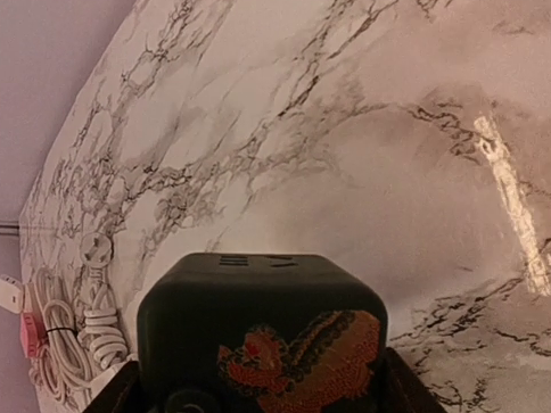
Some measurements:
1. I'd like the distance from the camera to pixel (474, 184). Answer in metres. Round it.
The camera is 0.13 m from pixel (474, 184).
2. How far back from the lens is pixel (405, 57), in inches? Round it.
6 in.
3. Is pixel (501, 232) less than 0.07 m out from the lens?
nope
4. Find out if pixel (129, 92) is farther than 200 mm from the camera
yep
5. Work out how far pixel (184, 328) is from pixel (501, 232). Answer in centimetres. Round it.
Just about 11 cm.
